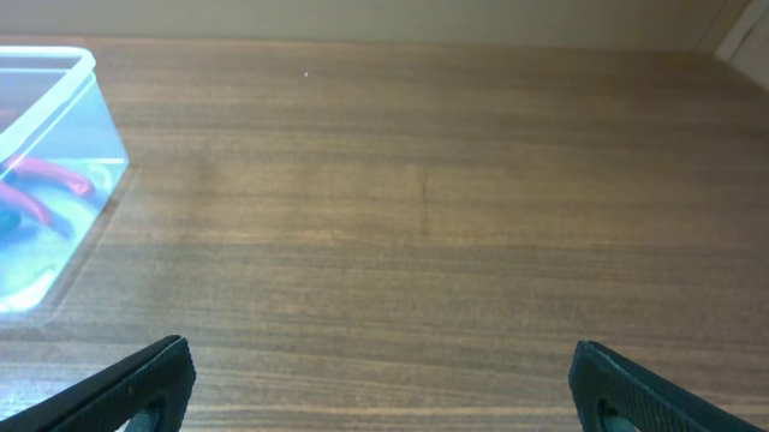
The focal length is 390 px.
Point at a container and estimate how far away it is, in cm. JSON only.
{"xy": [63, 151], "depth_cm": 28.1}
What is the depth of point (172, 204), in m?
0.320
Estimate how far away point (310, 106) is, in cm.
43.6
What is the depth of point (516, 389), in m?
0.224
